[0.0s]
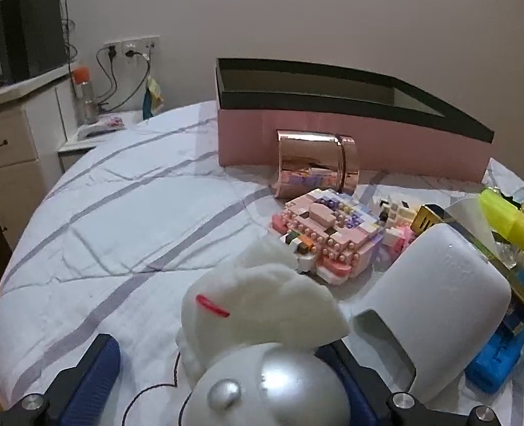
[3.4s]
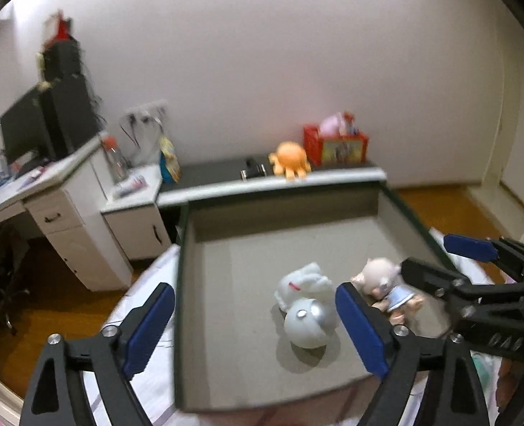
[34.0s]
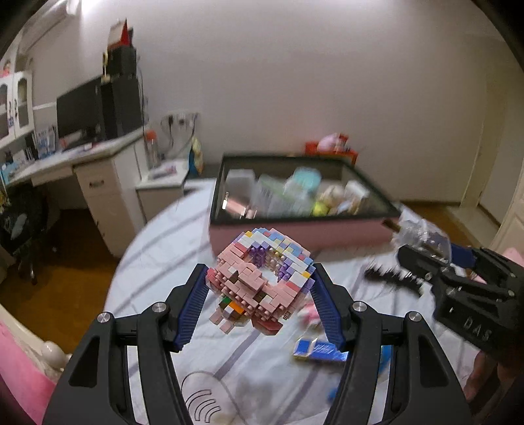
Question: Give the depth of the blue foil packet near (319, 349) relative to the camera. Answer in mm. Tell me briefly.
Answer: Close to 137 millimetres.

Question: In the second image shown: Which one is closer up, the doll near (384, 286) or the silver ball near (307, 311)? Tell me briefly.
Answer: Looks like the silver ball.

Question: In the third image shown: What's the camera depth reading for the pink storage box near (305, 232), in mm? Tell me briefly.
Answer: Roughly 243 millimetres.

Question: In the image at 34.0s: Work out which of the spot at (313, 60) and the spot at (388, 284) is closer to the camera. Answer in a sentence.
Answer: It's the spot at (388, 284).

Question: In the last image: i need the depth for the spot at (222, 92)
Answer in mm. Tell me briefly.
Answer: Somewhere near 1098 millimetres.

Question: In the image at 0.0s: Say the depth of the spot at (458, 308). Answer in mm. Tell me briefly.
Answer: 86 millimetres or so.

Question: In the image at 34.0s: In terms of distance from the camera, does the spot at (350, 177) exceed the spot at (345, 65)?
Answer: Nope.

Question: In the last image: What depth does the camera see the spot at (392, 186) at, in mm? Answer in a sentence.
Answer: The depth is 1623 millimetres.

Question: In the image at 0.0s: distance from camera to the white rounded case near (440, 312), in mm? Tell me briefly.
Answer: 90 millimetres.

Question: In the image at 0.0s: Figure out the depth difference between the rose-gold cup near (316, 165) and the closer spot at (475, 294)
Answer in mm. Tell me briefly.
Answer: Roughly 102 millimetres farther from the camera.

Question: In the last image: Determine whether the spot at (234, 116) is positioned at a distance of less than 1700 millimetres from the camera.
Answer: Yep.

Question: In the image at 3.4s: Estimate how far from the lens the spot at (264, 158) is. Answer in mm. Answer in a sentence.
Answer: I'd say 1184 millimetres.

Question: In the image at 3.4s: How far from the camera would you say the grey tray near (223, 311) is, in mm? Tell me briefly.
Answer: About 204 millimetres from the camera.

